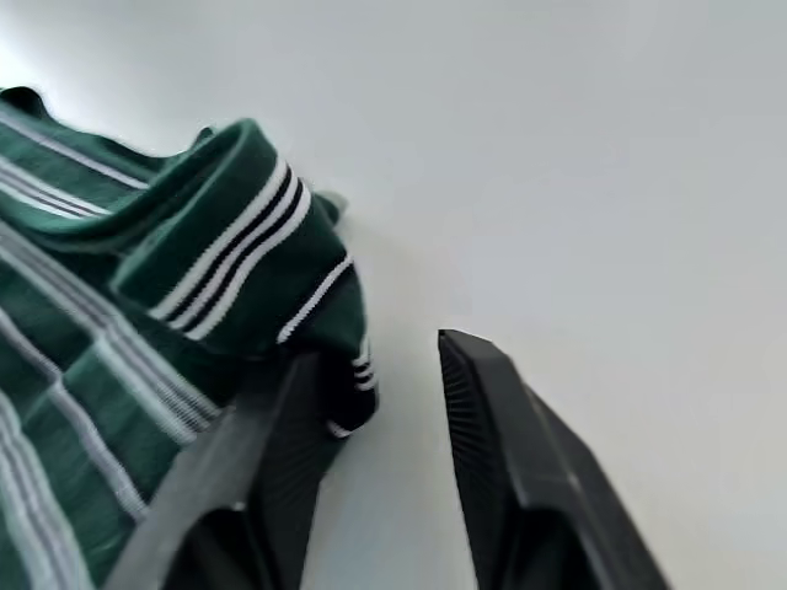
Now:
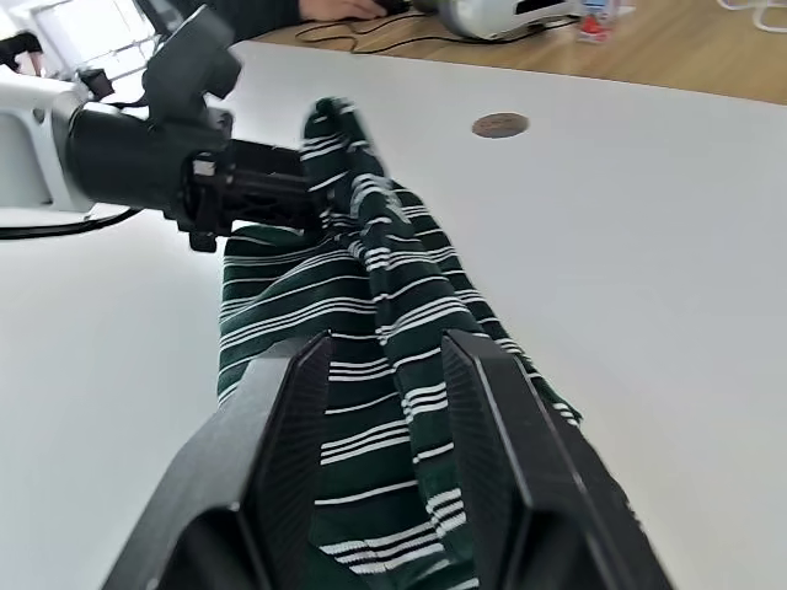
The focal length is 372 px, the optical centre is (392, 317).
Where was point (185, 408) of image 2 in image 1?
out of view
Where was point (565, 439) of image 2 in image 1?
on the gripper
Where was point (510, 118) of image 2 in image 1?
out of view
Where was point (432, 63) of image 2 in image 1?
out of view
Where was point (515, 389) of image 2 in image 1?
on the gripper
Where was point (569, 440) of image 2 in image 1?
on the gripper
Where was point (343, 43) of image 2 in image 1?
out of view
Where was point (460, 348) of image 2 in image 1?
on the gripper
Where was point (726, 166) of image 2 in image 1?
out of view
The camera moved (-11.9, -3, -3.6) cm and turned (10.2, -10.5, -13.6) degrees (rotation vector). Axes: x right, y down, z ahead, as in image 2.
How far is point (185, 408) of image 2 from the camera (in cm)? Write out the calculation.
Match in image 1: out of view, so can't triangulate
Estimated depth ≈ 20.0 cm
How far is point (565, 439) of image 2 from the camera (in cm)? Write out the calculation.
Match in image 1: it moves with the camera, so can't triangulate
Estimated depth ≈ 6.0 cm
